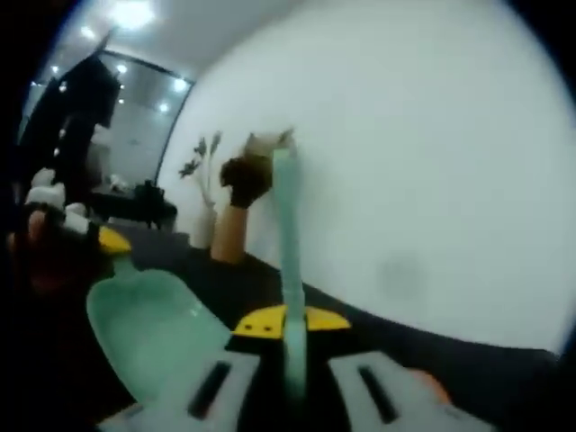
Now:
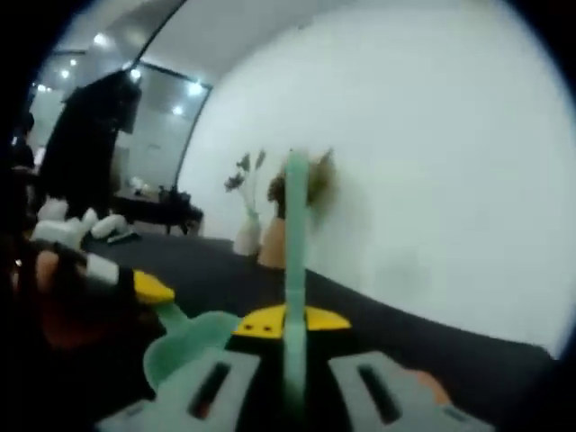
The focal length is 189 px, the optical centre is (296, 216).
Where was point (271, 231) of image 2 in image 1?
[223, 221]
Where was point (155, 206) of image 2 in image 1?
[128, 201]
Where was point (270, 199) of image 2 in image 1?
[223, 185]
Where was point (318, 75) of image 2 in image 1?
[290, 61]
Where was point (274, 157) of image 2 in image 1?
[241, 145]
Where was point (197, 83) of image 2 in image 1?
[181, 78]
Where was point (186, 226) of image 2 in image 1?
[161, 222]
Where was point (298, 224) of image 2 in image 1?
moved
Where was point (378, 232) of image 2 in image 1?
[345, 221]
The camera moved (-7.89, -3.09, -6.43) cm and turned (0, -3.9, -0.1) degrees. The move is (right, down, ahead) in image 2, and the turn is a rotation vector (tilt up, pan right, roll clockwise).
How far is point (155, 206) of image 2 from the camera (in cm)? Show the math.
In image 1: (128, 201)
Lens distortion: too large to triangulate
Estimated depth ≈ 94.9 cm
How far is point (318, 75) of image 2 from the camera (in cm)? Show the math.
In image 1: (290, 61)
Lens distortion: too large to triangulate
Estimated depth ≈ 67.6 cm
